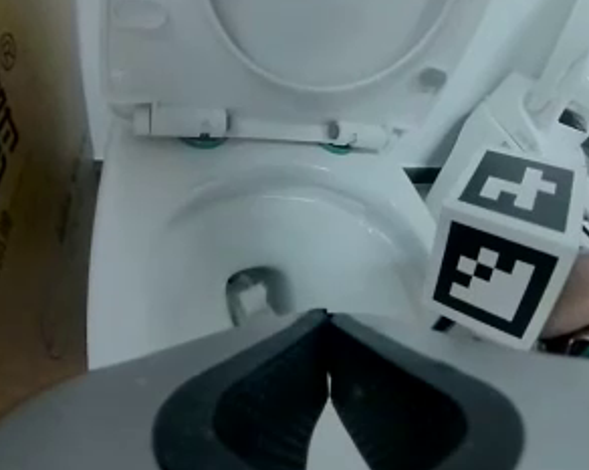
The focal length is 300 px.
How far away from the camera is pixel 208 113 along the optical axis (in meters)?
0.268

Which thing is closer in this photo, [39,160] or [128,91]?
[128,91]

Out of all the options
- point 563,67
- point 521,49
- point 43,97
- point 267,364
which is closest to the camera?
point 267,364

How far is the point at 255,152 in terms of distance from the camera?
322mm

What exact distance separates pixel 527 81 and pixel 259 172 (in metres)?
0.768

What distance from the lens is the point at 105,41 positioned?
181 millimetres

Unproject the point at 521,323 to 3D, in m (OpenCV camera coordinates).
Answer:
(0.108, 0.048, 0.129)

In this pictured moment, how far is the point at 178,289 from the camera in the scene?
1.054 feet

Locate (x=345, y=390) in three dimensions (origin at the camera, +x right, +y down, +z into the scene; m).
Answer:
(0.017, 0.055, 0.104)

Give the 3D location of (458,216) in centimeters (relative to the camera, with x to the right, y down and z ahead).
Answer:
(7.7, -0.6, 13.3)

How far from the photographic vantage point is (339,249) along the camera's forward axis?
42.4cm

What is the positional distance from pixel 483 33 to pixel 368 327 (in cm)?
77.6

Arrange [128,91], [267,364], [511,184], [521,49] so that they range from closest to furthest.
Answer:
[267,364], [511,184], [128,91], [521,49]

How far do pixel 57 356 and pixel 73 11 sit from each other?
465 millimetres

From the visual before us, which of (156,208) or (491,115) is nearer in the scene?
(156,208)

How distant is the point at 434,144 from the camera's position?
0.859 m

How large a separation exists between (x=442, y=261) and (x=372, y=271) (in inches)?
10.36

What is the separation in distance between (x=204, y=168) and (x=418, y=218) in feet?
0.823

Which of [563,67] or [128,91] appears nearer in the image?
[128,91]

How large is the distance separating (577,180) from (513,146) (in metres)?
0.634

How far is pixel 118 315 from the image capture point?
200 mm

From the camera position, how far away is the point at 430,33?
0.797 feet

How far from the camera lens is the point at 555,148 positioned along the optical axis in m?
0.582
